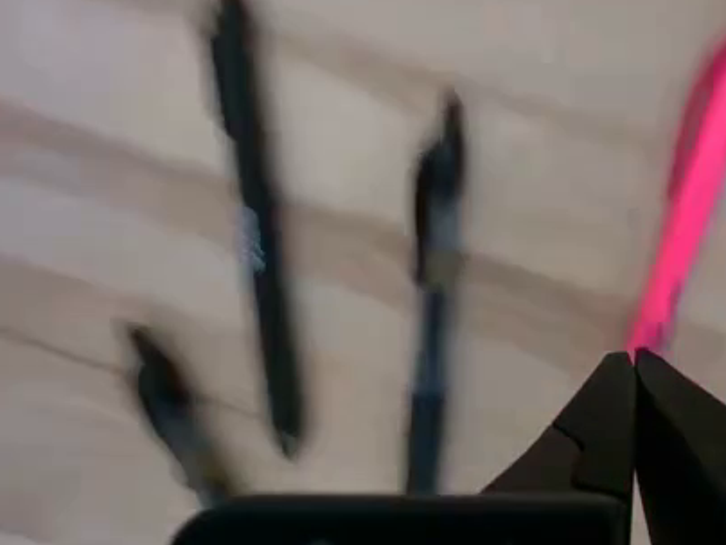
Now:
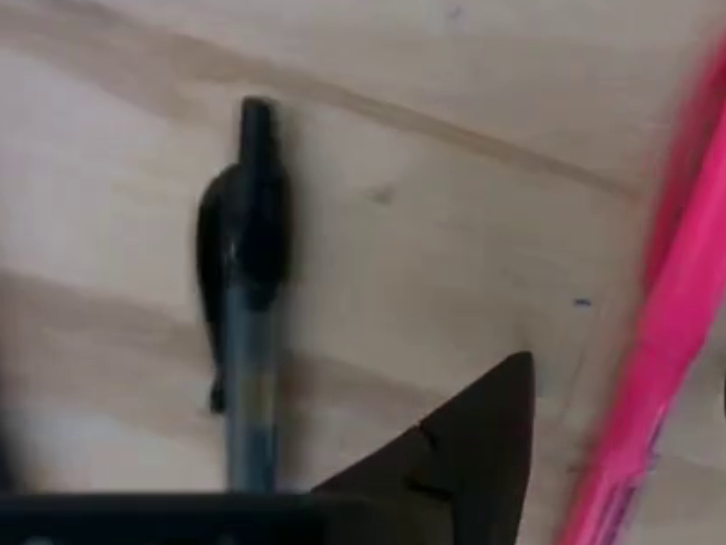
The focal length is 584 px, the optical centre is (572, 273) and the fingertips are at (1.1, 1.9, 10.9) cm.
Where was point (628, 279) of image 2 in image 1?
[657, 197]
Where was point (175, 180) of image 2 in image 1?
[400, 145]
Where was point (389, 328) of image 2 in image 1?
[519, 233]
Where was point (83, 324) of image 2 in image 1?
[340, 228]
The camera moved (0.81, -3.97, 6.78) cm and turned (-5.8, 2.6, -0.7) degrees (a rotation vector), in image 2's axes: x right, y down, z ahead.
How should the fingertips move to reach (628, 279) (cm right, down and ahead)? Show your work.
In image 1: (657, 197)
Lens distortion: small
Without the rotation = (657, 197) rotated by (5.8, -2.6, 0.7) degrees = (633, 137)
Shift in y = 137 − 279 = -142 px
Pixels from centre = 137 − 273 = -136 px
Depth = (focal length × move down − pixels from centre × move ahead) / shift = (584 × (-3.97) − (-136) × 6.78) / (-142) = (-2318.48 − (-922.08)) / (-142) = -1396.4 / (-142) = 9.8 cm
Right of the camera = (x − centre x) × depth / focal length = (628 − 572) × 9.8 / 584 = 0.9 cm
Down from the camera = (y − centre y) × depth / focal length = (279 − 273) × 9.8 / 584 = 0.1 cm
Offset = (right, down, depth) − fingertips = (0.9, 0.1, 9.8) − (1.1, 1.9, 10.9) = (-0.2, -1.8, -1.1) cm
Would the fingertips close on that exact spot? no
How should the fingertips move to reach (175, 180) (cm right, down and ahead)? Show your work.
In image 1: (400, 145)
Lens distortion: small
Without the rotation = (400, 145) rotated by (5.8, -2.6, 0.7) degrees = (367, 77)
Shift in x = 367 − 175 = 192 px
Pixels from centre = 367 − 572 = -205 px
Depth = (focal length × move right − pixels from centre × move ahead) / shift = (584 × 0.81 − (-205) × 6.78) / 192 = (473.04 − (-1389.9)) / 192 = 1862.94 / 192 = 9.7 cm
Right of the camera = (x − centre x) × depth / focal length = (175 − 572) × 9.7 / 584 = -6.6 cm
Down from the camera = (y − centre y) × depth / focal length = (180 − 273) × 9.7 / 584 = -1.5 cm
Offset = (right, down, depth) − fingertips = (-6.6, -1.5, 9.7) − (1.1, 1.9, 10.9) = (-7.7, -3.4, -1.2) cm
Would the fingertips close on that exact spot? no
